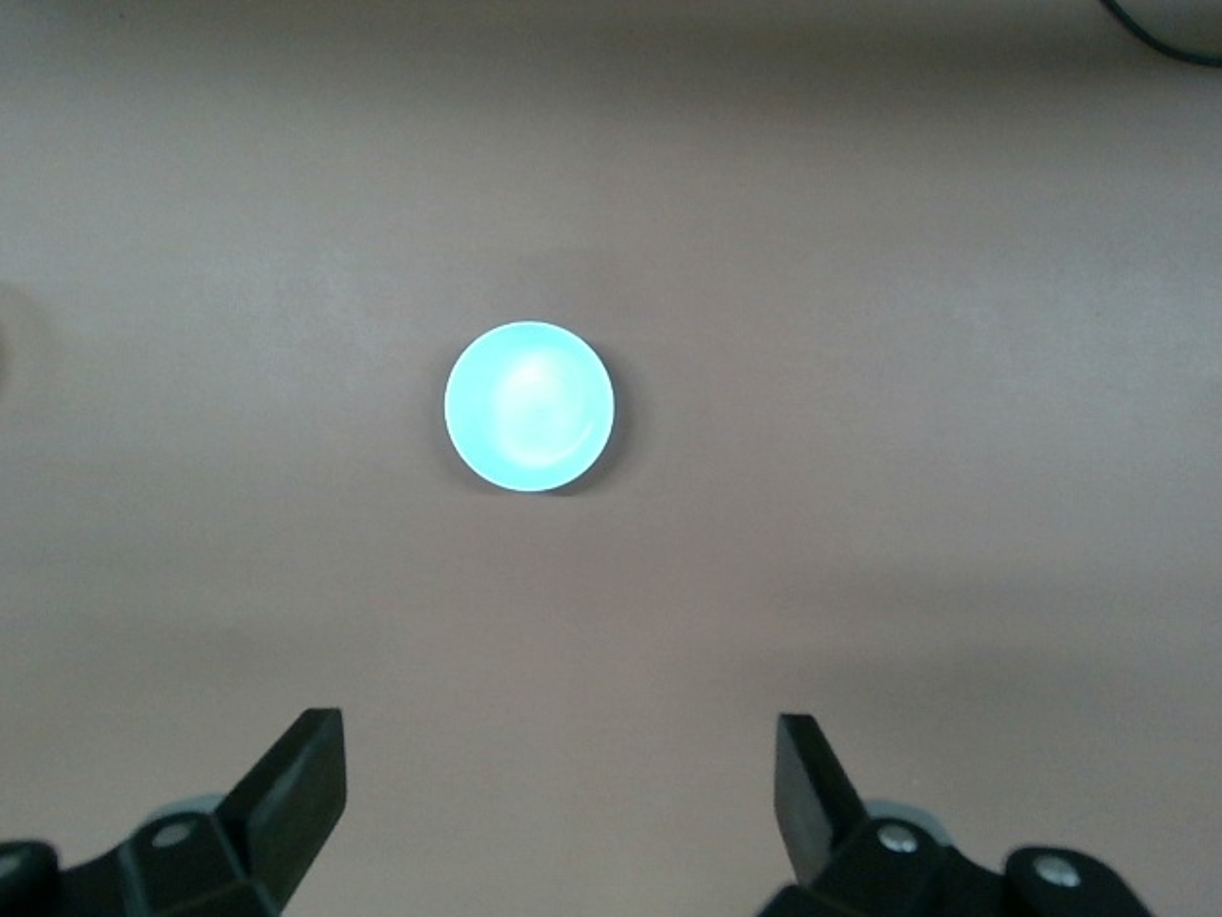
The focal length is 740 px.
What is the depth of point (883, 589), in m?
0.565
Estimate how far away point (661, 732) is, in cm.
57.7
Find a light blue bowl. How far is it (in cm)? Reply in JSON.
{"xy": [527, 390], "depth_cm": 56.2}
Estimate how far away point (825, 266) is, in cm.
55.1
